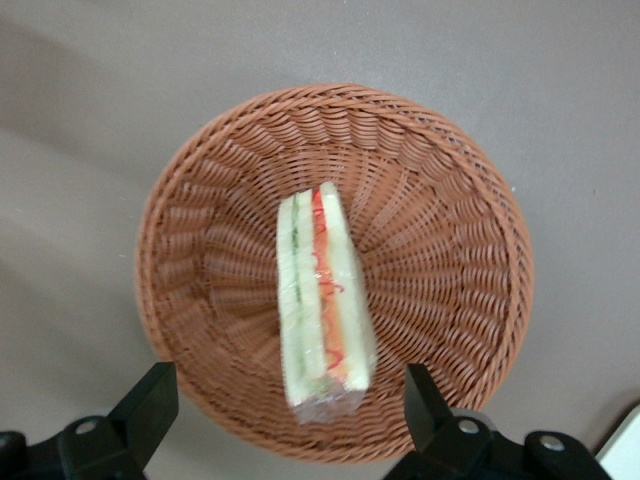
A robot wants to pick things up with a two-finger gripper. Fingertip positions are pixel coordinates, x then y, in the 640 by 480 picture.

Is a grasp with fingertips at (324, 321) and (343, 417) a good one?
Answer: No

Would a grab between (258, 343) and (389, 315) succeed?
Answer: Yes

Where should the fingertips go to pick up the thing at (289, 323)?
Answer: [[265, 338], [382, 320]]

